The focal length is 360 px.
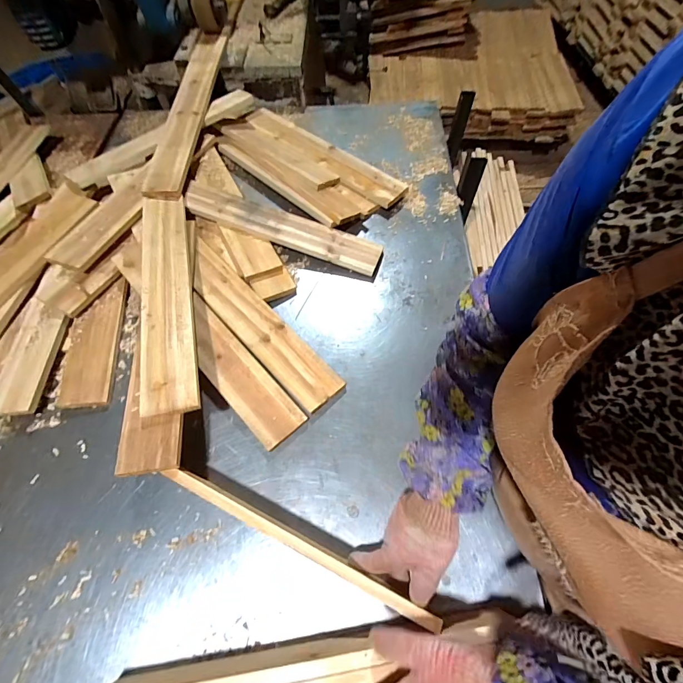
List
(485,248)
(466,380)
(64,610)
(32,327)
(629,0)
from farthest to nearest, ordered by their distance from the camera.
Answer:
(629,0) → (485,248) → (32,327) → (64,610) → (466,380)

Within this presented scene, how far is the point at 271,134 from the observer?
0.913m

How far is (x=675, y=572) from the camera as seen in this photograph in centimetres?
14.6

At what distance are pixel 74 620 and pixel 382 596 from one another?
0.402 metres

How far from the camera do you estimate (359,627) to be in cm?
47.0

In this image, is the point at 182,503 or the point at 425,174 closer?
the point at 182,503

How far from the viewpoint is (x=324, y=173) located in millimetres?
830

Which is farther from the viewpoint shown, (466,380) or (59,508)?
(59,508)

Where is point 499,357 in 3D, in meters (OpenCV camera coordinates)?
(0.161, 0.017, 0.362)

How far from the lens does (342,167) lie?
842 millimetres

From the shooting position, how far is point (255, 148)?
0.880m

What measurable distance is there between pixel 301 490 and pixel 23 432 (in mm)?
466

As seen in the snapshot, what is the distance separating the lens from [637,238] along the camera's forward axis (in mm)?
165

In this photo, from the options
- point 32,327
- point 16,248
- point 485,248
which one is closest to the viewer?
point 32,327

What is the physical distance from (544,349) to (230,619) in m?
0.507

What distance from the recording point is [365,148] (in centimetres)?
92.3

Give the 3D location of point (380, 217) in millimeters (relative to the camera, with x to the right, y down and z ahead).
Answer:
(88, -278, 802)

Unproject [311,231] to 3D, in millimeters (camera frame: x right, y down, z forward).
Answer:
(-62, -231, 747)

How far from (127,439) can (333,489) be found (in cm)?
30.0

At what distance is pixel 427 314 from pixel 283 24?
3.164 ft

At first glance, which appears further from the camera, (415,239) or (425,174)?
(425,174)

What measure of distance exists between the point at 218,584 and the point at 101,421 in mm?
322

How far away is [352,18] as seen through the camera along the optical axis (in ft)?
4.088
